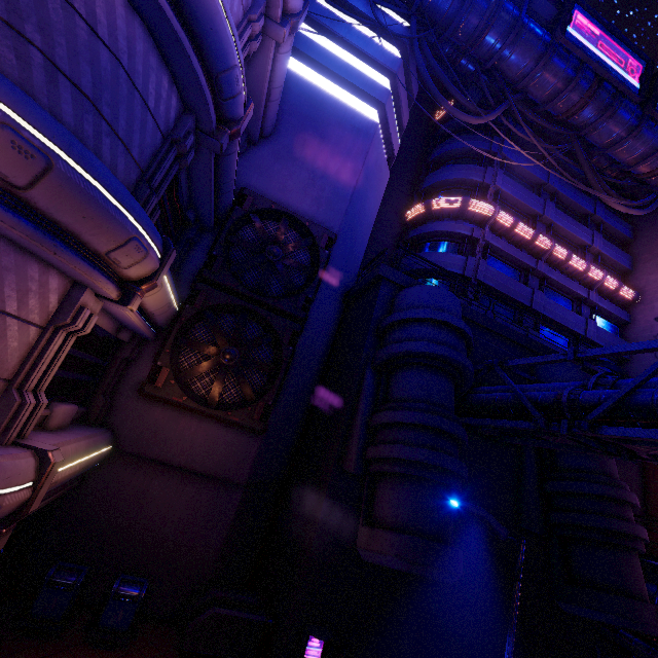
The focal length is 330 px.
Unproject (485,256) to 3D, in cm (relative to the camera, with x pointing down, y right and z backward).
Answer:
(-483, 1045, -2192)

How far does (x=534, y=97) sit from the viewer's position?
21609 millimetres

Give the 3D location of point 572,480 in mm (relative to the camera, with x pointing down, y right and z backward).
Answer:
(5229, 8384, -11344)

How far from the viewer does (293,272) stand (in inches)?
518

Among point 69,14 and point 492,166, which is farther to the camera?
point 492,166

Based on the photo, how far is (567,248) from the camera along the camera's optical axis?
82.6 ft

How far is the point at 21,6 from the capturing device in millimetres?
4801

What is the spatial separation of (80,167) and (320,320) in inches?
412

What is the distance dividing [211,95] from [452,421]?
33.4ft

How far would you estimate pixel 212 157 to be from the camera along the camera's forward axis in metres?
8.99

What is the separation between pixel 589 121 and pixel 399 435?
25703 millimetres

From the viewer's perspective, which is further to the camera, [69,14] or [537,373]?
[537,373]

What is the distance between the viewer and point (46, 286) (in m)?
5.72

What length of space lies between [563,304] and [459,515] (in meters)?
19.4

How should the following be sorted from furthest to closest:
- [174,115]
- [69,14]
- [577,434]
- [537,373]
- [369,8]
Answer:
[369,8] → [537,373] → [577,434] → [174,115] → [69,14]

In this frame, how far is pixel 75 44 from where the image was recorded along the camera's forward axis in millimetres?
5309

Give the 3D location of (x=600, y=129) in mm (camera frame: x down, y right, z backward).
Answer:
(-13258, 18029, -21812)

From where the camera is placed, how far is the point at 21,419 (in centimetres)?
572

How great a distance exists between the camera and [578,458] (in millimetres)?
11750

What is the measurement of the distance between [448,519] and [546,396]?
4143 mm

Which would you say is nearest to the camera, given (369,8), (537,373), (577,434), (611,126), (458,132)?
(577,434)

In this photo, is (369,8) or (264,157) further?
(369,8)

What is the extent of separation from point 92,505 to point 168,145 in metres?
10.4
